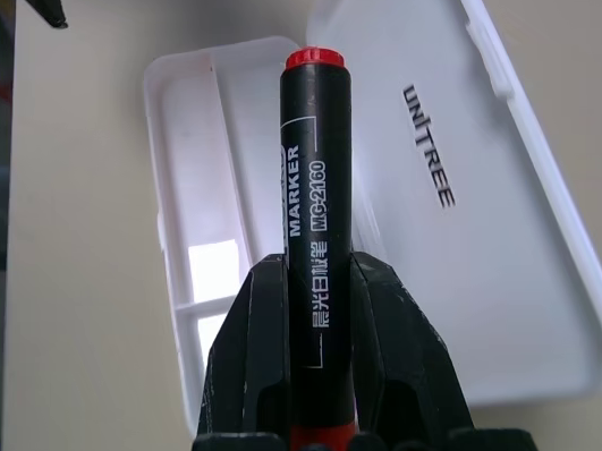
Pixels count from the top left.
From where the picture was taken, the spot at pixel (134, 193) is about 9 inches away.
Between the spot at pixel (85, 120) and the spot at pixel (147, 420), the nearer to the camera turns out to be the spot at pixel (147, 420).
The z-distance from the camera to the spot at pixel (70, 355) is 8 inches.
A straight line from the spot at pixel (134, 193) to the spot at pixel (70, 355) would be 3 inches long.
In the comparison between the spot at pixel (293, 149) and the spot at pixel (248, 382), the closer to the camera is the spot at pixel (248, 382).
